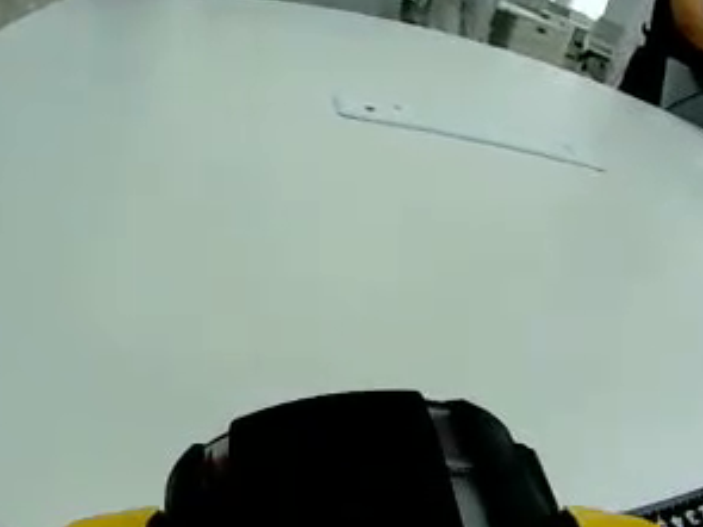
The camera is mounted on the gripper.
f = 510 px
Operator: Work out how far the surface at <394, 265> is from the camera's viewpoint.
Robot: Roughly 27.6 cm.
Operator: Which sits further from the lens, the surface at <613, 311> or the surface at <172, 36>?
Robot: The surface at <172, 36>.
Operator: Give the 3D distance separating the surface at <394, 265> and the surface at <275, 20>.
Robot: Roughly 63.9 cm.
